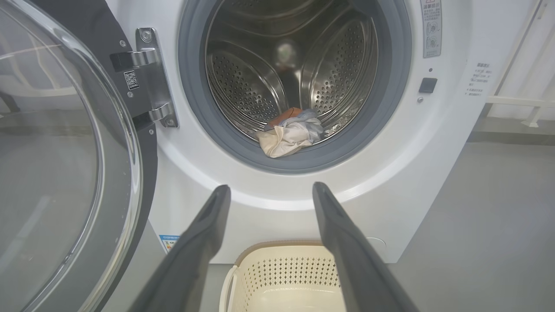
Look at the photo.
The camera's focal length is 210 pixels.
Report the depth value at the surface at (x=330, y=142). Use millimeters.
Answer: About 409 millimeters.
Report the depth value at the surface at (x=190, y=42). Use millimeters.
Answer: About 285 millimeters.
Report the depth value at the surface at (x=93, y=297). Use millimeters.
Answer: About 173 millimeters.
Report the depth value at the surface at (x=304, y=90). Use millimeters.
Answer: About 657 millimeters.
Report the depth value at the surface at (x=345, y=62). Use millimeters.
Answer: About 624 millimeters.
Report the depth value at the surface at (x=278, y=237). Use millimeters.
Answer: About 478 millimeters.
